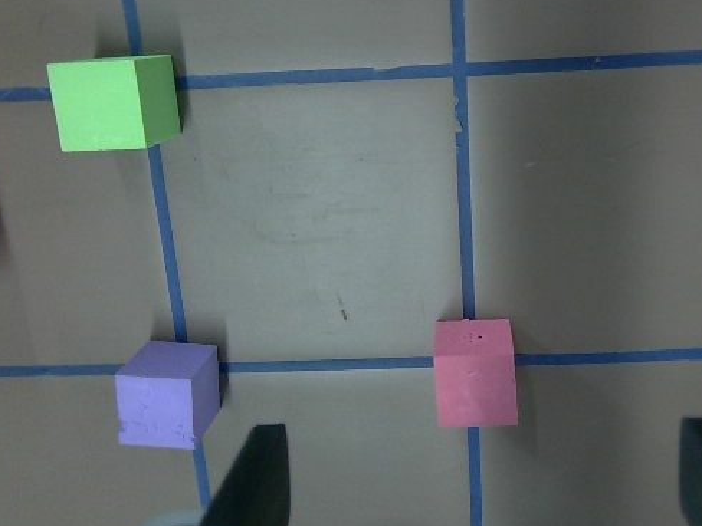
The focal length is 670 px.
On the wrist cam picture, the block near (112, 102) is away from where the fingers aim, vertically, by 3.6 inches up.
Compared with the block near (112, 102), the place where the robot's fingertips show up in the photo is lower.
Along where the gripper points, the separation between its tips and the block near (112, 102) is 12.5 inches.
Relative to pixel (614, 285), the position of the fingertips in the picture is lower.
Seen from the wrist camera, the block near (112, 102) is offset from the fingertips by 9.2 inches to the left.
